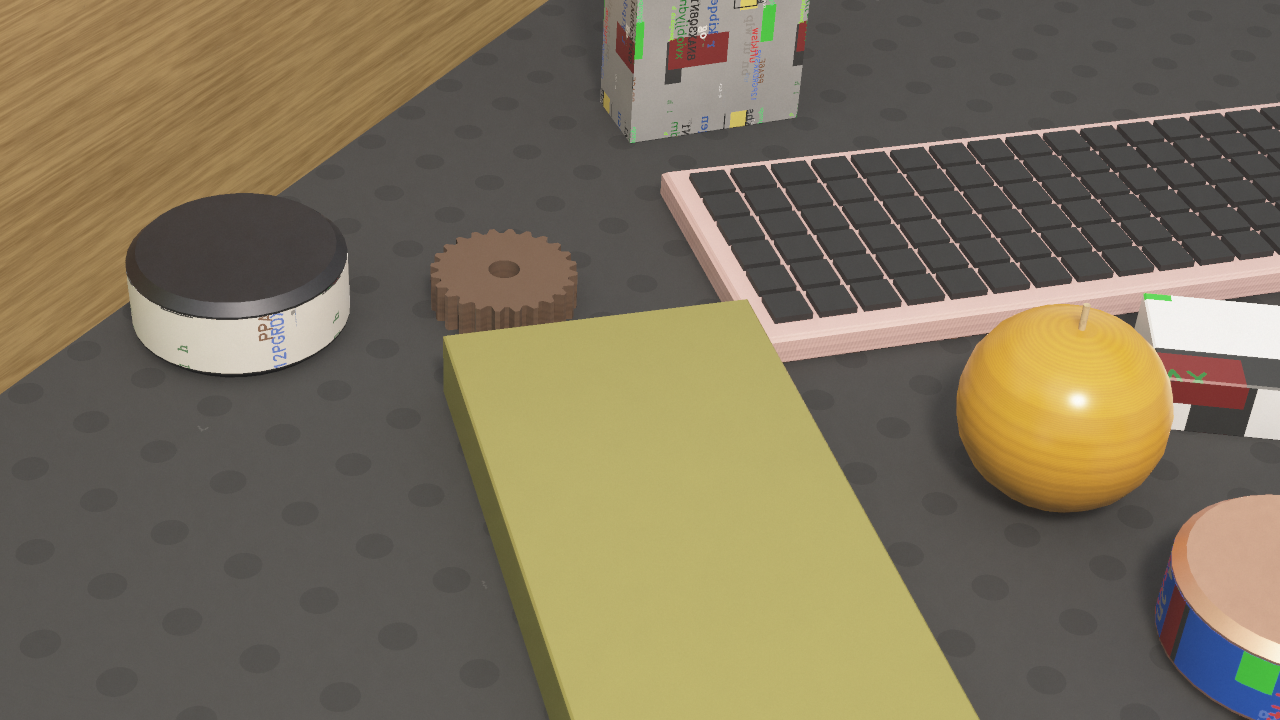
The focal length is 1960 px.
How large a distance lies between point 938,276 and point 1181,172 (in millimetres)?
151

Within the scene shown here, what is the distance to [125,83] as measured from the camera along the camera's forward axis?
1121 millimetres

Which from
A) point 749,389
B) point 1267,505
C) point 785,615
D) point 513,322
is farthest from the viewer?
point 513,322

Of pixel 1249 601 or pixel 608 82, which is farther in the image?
pixel 608 82

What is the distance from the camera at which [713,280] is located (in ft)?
2.67

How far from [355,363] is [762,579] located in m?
0.21

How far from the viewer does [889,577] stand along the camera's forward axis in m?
0.64

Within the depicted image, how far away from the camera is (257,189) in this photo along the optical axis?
1.27m

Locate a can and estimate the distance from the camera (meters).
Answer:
[238, 284], 0.742 meters

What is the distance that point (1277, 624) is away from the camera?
24.46 inches

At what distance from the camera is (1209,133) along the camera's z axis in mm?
909

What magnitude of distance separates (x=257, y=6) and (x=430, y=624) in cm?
65.6

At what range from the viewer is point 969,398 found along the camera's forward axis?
0.69m

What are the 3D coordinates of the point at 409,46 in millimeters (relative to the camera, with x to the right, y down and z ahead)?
(-162, -221, 1381)

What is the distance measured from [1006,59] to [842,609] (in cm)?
45.0

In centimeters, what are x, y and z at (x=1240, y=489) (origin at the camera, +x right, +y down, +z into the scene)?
(22.3, 4.8, 72.9)

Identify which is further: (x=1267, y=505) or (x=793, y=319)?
(x=793, y=319)

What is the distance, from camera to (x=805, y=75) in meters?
0.97
